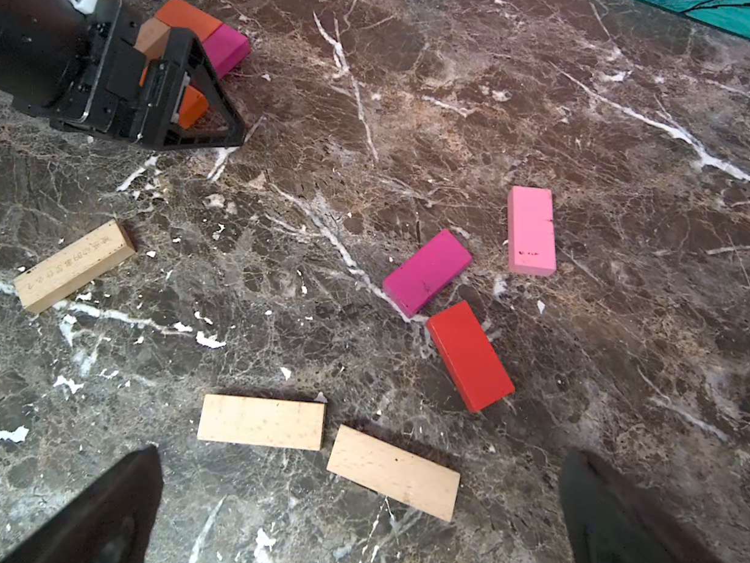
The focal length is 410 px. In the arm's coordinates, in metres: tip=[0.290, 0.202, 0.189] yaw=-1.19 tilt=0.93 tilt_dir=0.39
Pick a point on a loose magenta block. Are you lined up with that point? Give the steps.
Loose magenta block: pixel (428, 272)
Spot straight below the gripper: (361, 462)
Gap right in the image ≈ 0.045 m
Gap up in the image ≈ 0.110 m
Image right, in the arm's axes = (cos(yaw), sin(yaw)) = (cos(-1.19), sin(-1.19)) = (0.372, -0.928)
Image up, in the arm's axes = (-sin(yaw), cos(yaw)) = (0.928, 0.372)
Move = gap right × image right + gap up × image up = 0.045 × (0.372, -0.928) + 0.110 × (0.928, 0.372) = (0.119, -0.001) m
Goal = tip + move = (0.290, 0.202) + (0.119, -0.001) = (0.409, 0.201) m
Length of the move = √(0.119² + (-0.001)²) = 0.119 m
Lined up (within 0.02 m)? 0.119 ≥ 0.02, so no
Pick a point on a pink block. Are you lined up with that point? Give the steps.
Pink block: pixel (531, 239)
Spot straight below the gripper: (361, 462)
Gap right in the image ≈ 0.121 m
Gap up in the image ≈ 0.133 m
Image right, in the arm's axes = (cos(yaw), sin(yaw)) = (cos(-1.19), sin(-1.19)) = (0.372, -0.928)
Image up, in the arm's axes = (-sin(yaw), cos(yaw)) = (0.928, 0.372)
Move = gap right × image right + gap up × image up = 0.121 × (0.372, -0.928) + 0.133 × (0.928, 0.372) = (0.168, -0.063) m
Goal = tip + move = (0.290, 0.202) + (0.168, -0.063) = (0.458, 0.139) m
Length of the move = √(0.168² + (-0.063)²) = 0.179 m
Lined up (within 0.02 m)? 0.179 ≥ 0.02, so no
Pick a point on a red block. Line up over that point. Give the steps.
Red block: pixel (470, 356)
Spot straight below the gripper: (361, 462)
Gap right in the image ≈ 0.069 m
Gap up in the image ≈ 0.057 m
Image right, in the arm's axes = (cos(yaw), sin(yaw)) = (cos(-1.19), sin(-1.19)) = (0.372, -0.928)
Image up, in the arm's axes = (-sin(yaw), cos(yaw)) = (0.928, 0.372)
Move = gap right × image right + gap up × image up = 0.069 × (0.372, -0.928) + 0.057 × (0.928, 0.372) = (0.079, -0.043) m
Goal = tip + move = (0.290, 0.202) + (0.079, -0.043) = (0.369, 0.159) m
Length of the move = √(0.079² + (-0.043)²) = 0.090 m
Lined up before the move (within 0.02 m)? 0.090 ≥ 0.02, so no
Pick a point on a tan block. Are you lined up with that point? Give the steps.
Tan block: pixel (262, 421)
Spot straight below the gripper: (361, 462)
Gap right in the image ≈ -0.061 m
Gap up in the image ≈ 0.020 m
Image right, in the arm's axes = (cos(yaw), sin(yaw)) = (cos(-1.19), sin(-1.19)) = (0.372, -0.928)
Image up, in the arm's axes = (-sin(yaw), cos(yaw)) = (0.928, 0.372)
Move = gap right × image right + gap up × image up = -0.061 × (0.372, -0.928) + 0.020 × (0.928, 0.372) = (-0.004, 0.064) m
Goal = tip + move = (0.290, 0.202) + (-0.004, 0.064) = (0.286, 0.266) m
Length of the move = √((-0.004)² + 0.064²) = 0.064 m
Lined up (within 0.02 m)? 0.064 ≥ 0.02, so no
